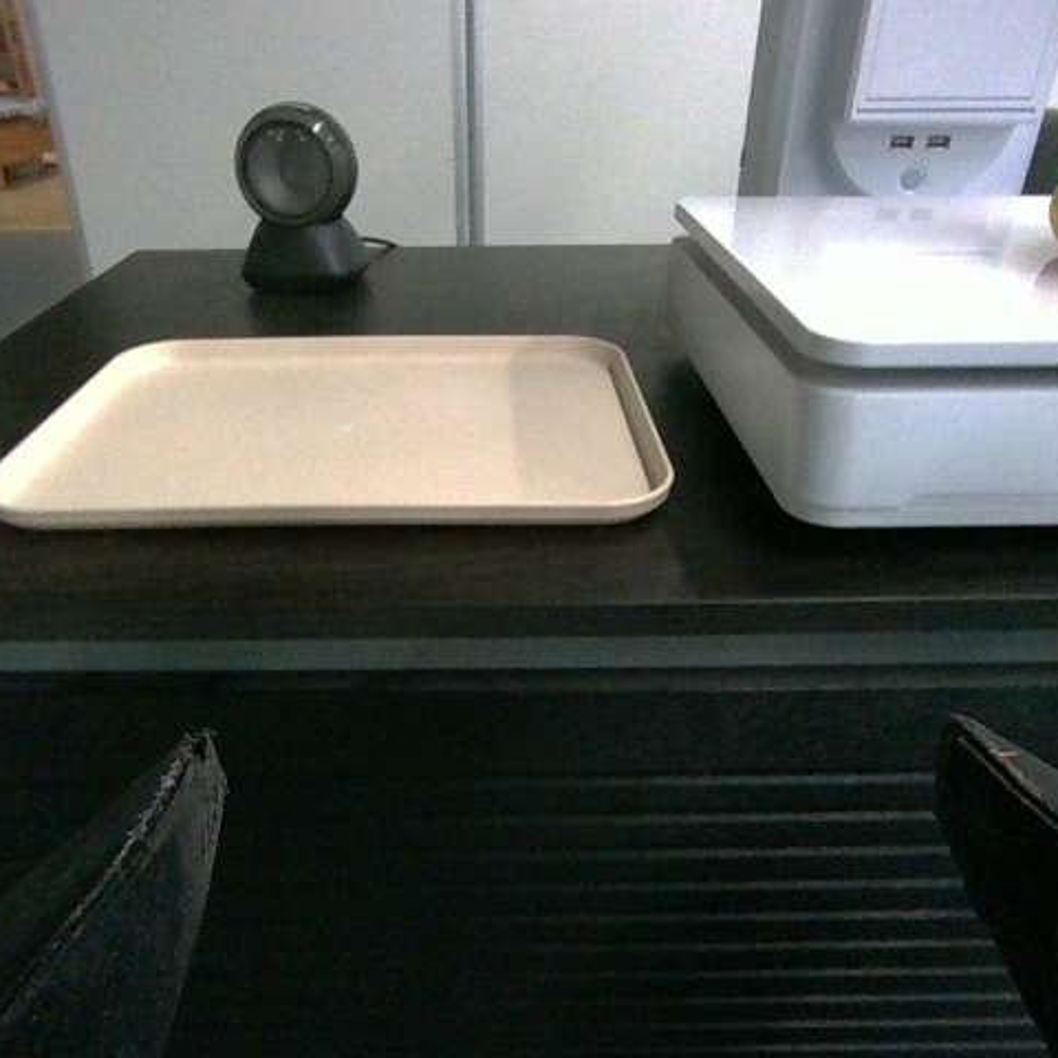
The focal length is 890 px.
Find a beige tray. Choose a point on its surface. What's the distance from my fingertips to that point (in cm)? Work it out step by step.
Where the fingertips would meet: pixel (571, 749), depth ≈ 10.0 cm
Beige tray: pixel (322, 426), depth ≈ 47.2 cm
Ahead = object depth - fingertip depth = 47.2 - 10.0 = 37.2 cm
Right of the fingertips ≈ -9.9 cm
Down from the fingertips ≈ -8.7 cm
Total distance = sqrt(ahead^2 + right^2 + down^2) = sqrt(37.2^2 + (-9.9)^2 + (-8.7)^2) = 39.5 cm
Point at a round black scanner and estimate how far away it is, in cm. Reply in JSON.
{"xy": [300, 197], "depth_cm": 67.9}
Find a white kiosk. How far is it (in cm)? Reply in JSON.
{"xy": [915, 91], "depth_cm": 55.2}
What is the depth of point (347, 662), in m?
0.343
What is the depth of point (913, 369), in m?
0.319
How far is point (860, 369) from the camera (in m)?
0.322
